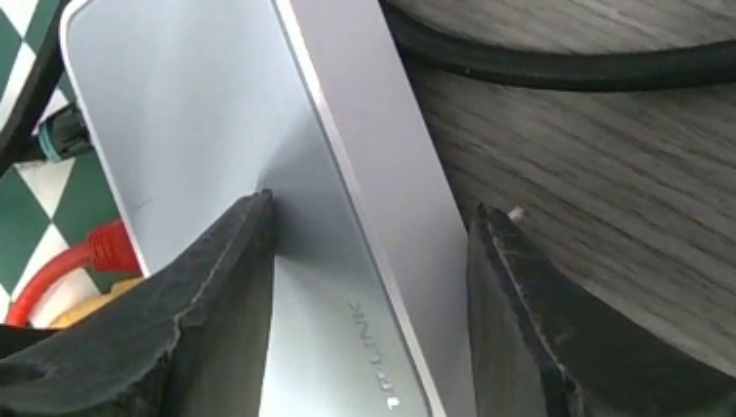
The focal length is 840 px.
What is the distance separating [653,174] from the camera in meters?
0.134

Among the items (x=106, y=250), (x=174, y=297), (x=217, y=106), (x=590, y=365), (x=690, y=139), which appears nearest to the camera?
(x=590, y=365)

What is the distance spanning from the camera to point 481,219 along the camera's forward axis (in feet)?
0.433

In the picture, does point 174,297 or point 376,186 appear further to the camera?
point 376,186

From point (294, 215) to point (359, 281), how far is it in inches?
0.66

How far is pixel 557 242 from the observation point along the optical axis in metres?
0.148

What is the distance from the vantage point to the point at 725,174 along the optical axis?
0.127 metres

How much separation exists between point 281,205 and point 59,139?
0.101 metres

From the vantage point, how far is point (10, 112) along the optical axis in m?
0.232

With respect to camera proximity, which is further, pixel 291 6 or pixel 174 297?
pixel 291 6

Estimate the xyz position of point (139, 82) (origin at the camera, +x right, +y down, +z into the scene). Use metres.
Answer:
(-0.045, -0.025, 0.164)

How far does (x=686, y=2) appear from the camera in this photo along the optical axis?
0.124 m

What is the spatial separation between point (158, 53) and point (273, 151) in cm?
3.1

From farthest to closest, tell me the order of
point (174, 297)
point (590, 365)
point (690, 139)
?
point (690, 139)
point (174, 297)
point (590, 365)

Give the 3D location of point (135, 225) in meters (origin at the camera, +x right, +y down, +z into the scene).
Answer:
(-0.049, 0.003, 0.180)

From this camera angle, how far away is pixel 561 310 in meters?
0.095

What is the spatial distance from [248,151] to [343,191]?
22 mm

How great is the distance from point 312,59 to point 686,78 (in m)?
0.058

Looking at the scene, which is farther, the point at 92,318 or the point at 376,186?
the point at 376,186

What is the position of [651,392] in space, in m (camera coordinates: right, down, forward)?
(0.023, 0.015, 0.070)

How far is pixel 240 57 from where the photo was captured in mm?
145

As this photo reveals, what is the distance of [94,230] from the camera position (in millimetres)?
228

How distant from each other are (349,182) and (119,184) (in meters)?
0.063
